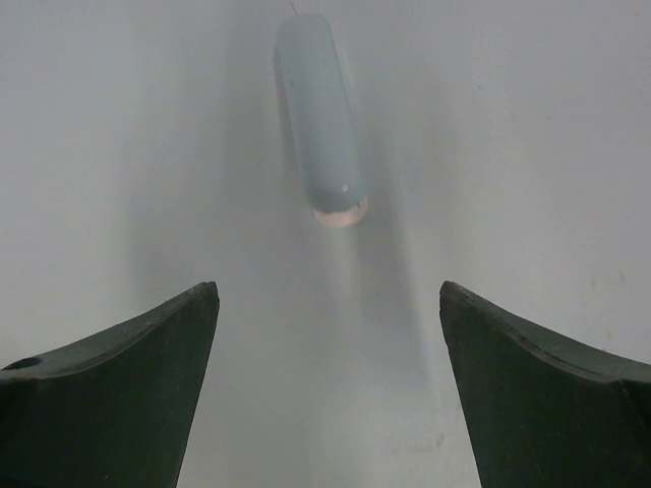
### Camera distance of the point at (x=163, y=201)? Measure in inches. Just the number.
9.0

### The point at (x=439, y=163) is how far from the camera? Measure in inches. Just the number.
8.5

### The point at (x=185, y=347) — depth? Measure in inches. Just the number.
4.6

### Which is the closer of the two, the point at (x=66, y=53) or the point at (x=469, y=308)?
point at (x=469, y=308)

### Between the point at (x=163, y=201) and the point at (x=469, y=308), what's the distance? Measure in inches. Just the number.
7.2

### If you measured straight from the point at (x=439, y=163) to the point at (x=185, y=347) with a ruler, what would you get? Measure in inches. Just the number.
6.3

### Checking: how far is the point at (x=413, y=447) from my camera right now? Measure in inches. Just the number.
7.8

